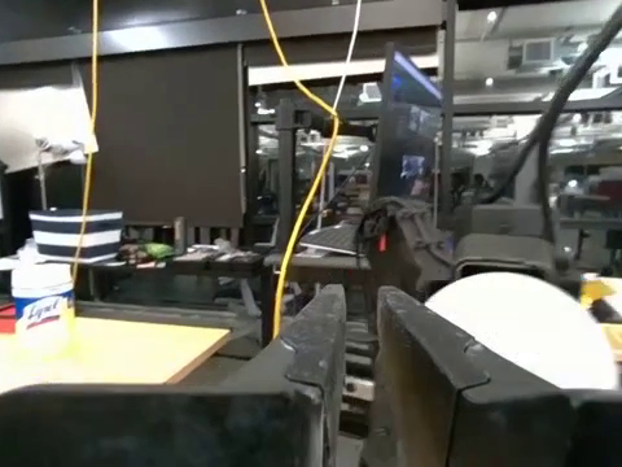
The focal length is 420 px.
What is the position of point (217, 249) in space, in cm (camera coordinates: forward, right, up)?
(233.5, -52.2, -9.1)

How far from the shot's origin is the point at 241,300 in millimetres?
2977

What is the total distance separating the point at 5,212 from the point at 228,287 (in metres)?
1.91

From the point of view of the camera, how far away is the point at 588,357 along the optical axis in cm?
10.6

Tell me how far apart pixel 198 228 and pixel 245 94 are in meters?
1.15

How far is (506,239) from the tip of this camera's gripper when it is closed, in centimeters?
14.3

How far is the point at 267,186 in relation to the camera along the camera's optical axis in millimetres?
3478

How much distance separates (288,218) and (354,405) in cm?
90.8

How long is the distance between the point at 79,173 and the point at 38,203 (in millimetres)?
456

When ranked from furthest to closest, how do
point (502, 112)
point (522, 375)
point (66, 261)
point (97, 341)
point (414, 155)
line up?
point (502, 112) → point (66, 261) → point (414, 155) → point (97, 341) → point (522, 375)

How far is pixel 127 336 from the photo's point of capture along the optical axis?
1.09 meters

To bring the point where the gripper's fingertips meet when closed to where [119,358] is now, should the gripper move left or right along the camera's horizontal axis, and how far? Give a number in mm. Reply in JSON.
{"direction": "left", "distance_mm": 452}

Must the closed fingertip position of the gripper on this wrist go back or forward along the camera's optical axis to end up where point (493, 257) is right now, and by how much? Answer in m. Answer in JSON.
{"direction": "forward", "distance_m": 0.092}

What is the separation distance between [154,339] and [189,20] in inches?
112.34

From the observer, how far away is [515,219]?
0.793 ft

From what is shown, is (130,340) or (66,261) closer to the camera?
(130,340)

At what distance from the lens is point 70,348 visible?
3.115 ft

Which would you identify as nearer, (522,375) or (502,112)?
(522,375)

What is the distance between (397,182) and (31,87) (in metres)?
3.59

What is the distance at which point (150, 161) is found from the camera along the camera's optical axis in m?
3.46

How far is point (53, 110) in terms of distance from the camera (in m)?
3.42

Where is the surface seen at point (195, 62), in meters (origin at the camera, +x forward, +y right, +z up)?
(3.288, -0.908, 1.334)

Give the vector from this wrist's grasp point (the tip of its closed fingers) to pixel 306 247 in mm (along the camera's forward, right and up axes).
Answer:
(982, -23, -16)

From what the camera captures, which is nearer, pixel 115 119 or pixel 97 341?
pixel 97 341

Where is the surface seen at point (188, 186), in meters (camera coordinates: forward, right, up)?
(3.447, -1.004, 0.387)

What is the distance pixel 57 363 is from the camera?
91.6 centimetres

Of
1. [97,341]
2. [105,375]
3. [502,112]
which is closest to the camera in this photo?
[105,375]
